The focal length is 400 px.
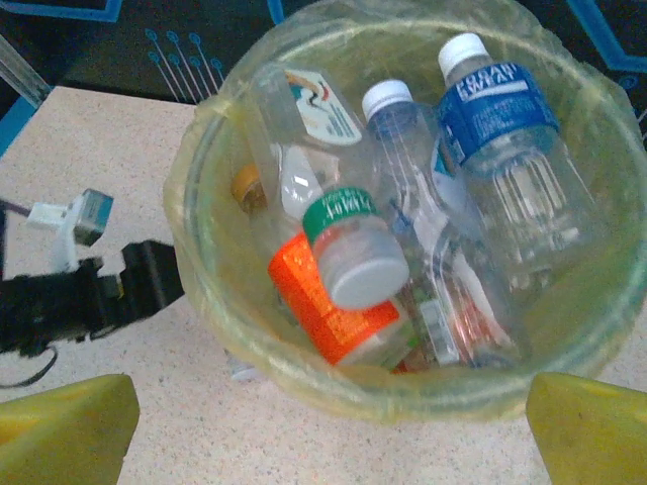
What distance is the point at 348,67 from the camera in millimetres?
302

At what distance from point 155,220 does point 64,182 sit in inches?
7.60

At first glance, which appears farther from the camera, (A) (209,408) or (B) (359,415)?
(A) (209,408)

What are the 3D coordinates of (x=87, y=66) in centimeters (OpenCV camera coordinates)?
(-41.0, -31.1, 67.5)

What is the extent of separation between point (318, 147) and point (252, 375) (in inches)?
12.78

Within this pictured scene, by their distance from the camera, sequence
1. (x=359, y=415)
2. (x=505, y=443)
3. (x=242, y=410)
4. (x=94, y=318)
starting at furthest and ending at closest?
(x=242, y=410)
(x=505, y=443)
(x=94, y=318)
(x=359, y=415)

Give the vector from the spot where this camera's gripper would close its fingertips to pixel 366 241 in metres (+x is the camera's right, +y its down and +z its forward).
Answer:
(0.017, -0.037, 0.084)

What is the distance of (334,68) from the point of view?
298 mm

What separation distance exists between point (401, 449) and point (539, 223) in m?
0.299

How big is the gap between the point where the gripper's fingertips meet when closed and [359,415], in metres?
0.094

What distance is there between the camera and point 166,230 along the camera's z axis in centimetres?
56.6

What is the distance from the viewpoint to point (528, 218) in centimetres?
21.9

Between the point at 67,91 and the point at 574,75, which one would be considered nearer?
the point at 574,75

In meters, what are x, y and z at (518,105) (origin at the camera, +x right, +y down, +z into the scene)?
(0.109, -0.080, 0.222)

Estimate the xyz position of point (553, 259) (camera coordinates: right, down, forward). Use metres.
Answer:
(0.126, 0.007, 0.217)

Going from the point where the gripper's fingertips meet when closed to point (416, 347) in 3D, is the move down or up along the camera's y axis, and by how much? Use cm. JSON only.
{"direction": "down", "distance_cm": 2.2}

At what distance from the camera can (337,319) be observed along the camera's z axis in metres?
0.222

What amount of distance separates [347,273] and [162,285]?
0.679ft

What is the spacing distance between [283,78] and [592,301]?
0.677 feet

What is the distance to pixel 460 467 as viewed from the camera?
397 mm

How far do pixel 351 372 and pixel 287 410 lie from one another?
0.959ft

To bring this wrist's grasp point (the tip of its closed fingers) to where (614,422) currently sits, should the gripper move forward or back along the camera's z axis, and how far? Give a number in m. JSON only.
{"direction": "back", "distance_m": 0.026}

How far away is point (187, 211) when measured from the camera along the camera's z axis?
0.752 feet

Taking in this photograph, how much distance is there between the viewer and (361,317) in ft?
0.718

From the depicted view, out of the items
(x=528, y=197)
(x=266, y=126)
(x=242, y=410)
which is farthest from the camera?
(x=242, y=410)

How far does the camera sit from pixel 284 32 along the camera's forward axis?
279 mm
